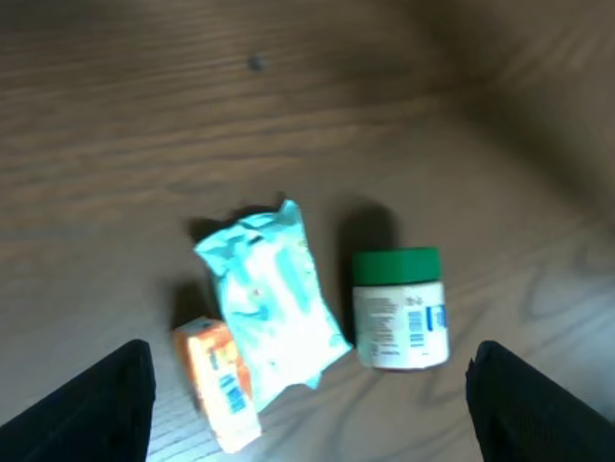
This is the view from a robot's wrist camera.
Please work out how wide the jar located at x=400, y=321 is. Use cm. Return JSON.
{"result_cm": 6.5}
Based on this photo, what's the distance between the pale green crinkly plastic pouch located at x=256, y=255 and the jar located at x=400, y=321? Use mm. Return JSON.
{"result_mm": 109}
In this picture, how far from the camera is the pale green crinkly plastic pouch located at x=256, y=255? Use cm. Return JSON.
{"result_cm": 33.0}
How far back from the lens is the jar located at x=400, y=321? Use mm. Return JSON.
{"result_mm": 330}
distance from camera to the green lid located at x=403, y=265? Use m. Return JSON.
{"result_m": 0.333}
